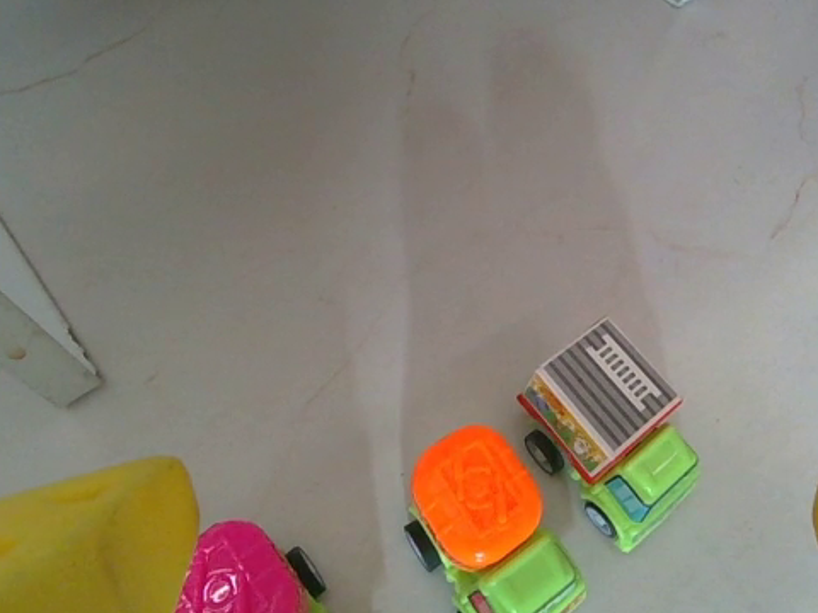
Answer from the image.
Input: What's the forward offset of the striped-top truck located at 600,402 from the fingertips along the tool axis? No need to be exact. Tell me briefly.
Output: About 61 mm along the axis.
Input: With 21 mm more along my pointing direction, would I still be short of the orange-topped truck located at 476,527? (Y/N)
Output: Y
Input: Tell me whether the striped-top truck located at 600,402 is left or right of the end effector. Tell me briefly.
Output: Right!
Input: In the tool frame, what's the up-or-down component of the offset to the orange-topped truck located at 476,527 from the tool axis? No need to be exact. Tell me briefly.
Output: Around 48 mm down, I think.
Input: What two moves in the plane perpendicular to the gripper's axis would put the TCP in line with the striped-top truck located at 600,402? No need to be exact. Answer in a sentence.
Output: Shift 24 mm right and 34 mm down.
